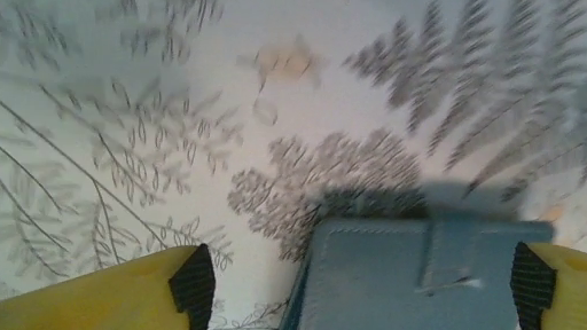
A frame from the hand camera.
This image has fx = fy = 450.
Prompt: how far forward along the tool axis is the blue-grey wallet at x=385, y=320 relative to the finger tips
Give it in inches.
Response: 1.7

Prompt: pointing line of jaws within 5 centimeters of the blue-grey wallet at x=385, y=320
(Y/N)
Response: N

